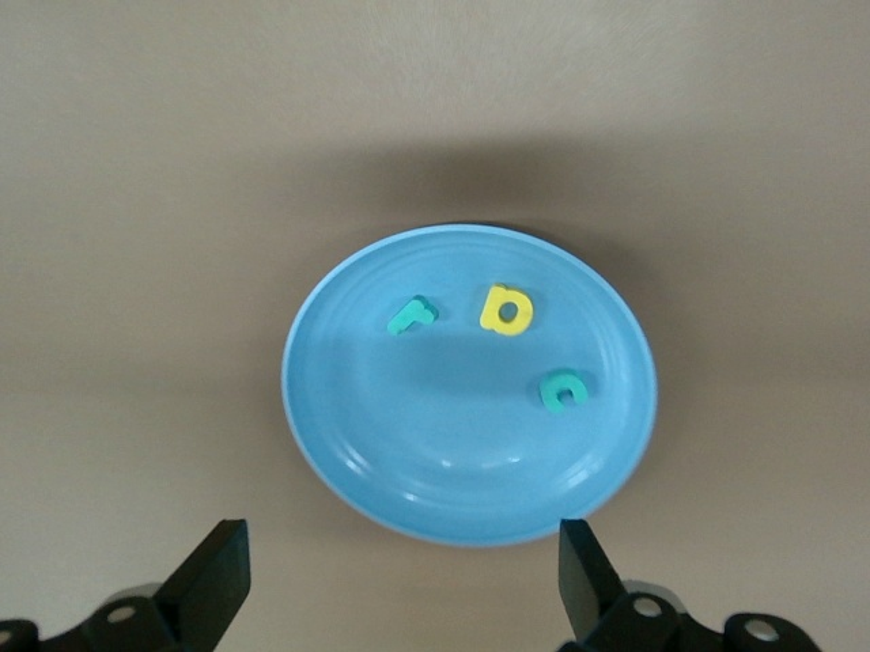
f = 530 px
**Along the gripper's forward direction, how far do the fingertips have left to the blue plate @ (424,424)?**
Close to 0.143 m.

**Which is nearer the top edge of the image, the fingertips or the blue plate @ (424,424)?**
The blue plate @ (424,424) is closer to the top edge than the fingertips.

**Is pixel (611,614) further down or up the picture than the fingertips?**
In the picture, pixel (611,614) appears further down.

